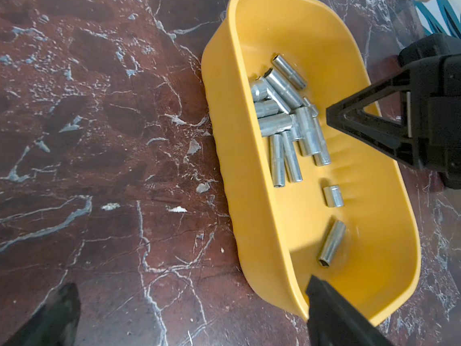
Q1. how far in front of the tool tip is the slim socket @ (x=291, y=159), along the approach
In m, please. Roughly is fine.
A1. 0.16 m.

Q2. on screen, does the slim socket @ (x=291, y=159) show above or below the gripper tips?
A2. Above.

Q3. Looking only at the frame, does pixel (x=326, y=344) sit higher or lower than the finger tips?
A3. Lower.

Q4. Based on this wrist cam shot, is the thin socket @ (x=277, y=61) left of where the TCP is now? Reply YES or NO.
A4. NO.

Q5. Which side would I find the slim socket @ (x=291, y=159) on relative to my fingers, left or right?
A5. Right.

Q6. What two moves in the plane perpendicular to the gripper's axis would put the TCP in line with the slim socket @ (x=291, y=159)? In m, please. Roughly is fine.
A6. Right by 0.09 m, then down by 0.05 m.

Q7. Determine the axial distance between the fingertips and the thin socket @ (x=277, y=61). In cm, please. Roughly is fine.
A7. 24 cm.

